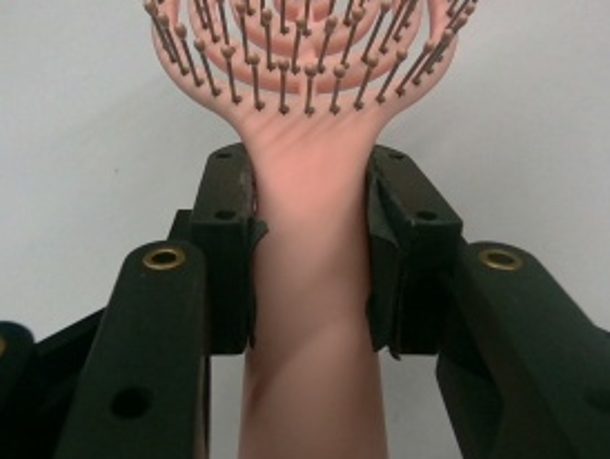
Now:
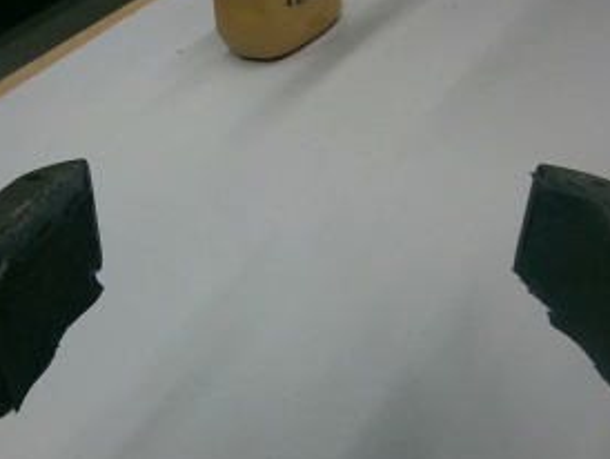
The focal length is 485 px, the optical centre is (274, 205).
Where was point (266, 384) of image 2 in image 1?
hidden
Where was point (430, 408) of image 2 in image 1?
hidden
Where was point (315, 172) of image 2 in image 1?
[478, 103]
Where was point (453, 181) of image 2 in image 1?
out of view
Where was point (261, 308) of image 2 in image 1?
hidden
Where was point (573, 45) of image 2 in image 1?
out of view
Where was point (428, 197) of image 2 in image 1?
out of view
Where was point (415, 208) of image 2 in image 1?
[599, 177]
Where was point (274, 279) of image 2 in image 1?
hidden
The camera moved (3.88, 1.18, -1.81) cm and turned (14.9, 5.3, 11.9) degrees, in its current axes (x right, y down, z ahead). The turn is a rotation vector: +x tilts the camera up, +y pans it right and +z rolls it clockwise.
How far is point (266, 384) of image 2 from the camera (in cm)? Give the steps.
In image 1: hidden, so can't triangulate
Depth ≈ 15.1 cm
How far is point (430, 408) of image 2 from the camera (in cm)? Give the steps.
In image 1: hidden, so can't triangulate
Depth ≈ 13.3 cm
